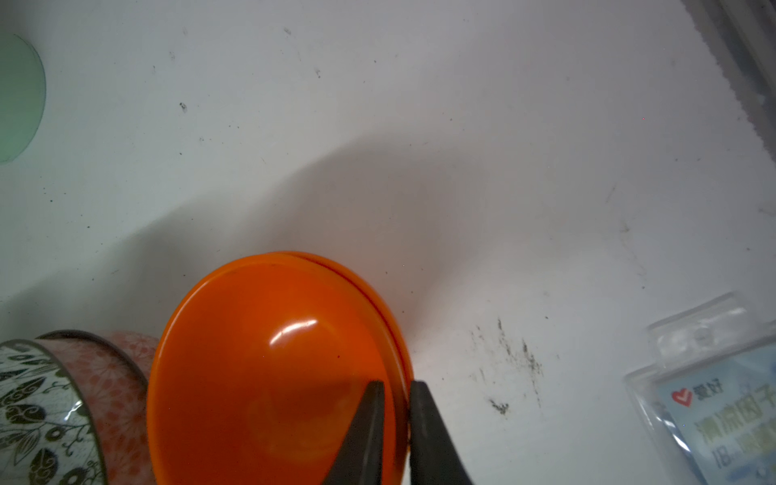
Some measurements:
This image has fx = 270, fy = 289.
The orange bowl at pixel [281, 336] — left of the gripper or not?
yes
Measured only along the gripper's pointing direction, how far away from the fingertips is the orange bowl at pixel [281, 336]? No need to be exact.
Estimated 0.04 metres.
